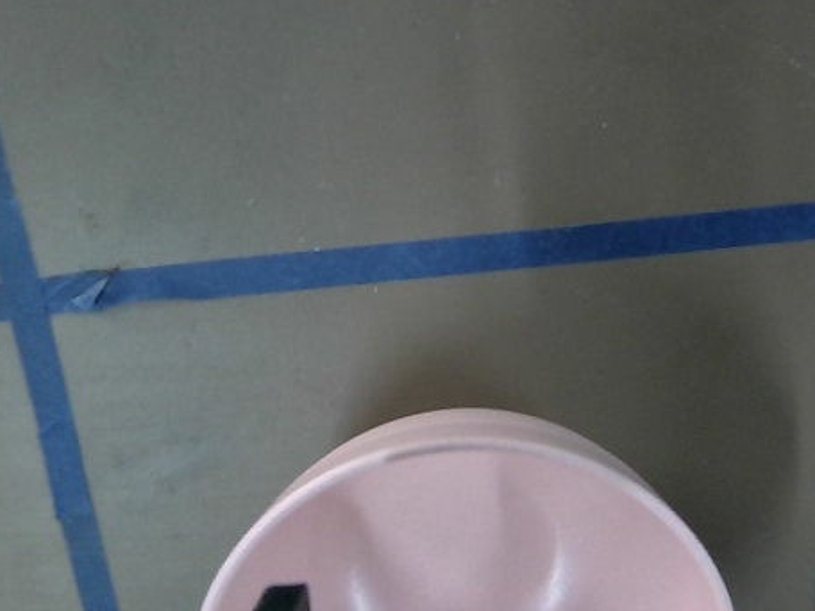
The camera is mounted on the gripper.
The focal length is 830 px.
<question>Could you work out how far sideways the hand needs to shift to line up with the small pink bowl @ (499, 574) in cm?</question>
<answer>1.2 to the left</answer>
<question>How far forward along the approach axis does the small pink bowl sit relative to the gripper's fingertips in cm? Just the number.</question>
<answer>6.7</answer>
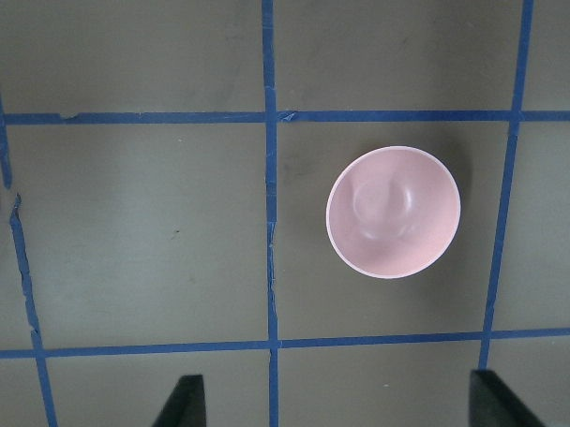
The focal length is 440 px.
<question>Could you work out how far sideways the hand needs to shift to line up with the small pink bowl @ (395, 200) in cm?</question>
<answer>7.7 to the right</answer>
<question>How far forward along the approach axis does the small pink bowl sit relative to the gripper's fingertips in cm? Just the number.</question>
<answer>27.2</answer>
